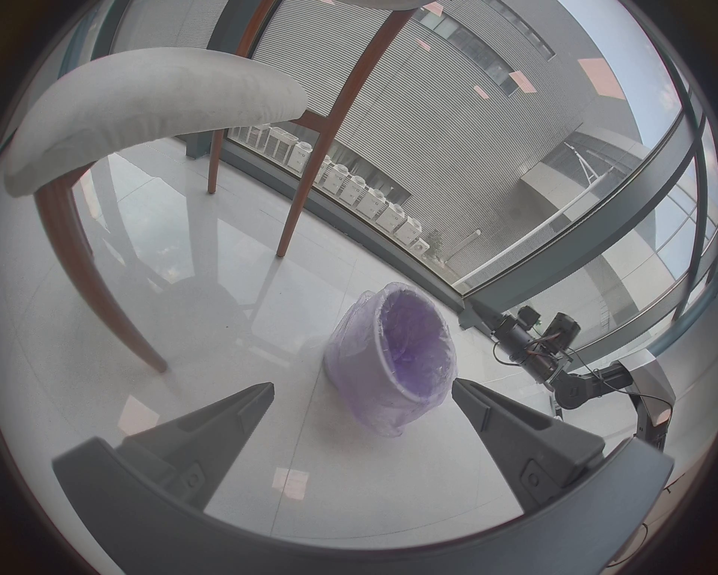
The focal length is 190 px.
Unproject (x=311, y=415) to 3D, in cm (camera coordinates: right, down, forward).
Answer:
(-11.1, 29.3, 39.5)

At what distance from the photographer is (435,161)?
560 millimetres

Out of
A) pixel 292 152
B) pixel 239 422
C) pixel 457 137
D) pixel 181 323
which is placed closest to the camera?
pixel 239 422

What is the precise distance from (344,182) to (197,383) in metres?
0.757

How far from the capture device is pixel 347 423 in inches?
16.81

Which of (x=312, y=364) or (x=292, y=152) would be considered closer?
(x=312, y=364)

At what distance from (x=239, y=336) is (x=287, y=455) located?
284 mm

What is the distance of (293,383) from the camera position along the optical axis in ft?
1.352

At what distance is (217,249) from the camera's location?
0.451m

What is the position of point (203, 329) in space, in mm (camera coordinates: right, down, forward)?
(-346, 89, 354)

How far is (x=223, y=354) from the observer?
0.357 meters

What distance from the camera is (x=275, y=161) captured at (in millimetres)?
641

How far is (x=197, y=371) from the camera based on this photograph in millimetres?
309

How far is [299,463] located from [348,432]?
0.140 metres

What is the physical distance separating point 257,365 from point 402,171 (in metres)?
0.734

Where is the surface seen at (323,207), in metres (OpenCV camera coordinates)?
(-0.136, -0.303, 0.685)

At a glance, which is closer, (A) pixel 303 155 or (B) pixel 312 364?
(B) pixel 312 364

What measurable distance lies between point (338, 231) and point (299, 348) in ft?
1.541

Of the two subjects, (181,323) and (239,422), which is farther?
(181,323)

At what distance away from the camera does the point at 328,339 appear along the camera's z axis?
519 millimetres

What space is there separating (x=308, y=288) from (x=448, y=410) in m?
0.661

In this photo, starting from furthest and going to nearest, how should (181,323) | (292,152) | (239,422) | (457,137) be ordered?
(292,152), (457,137), (181,323), (239,422)

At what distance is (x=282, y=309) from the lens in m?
0.486
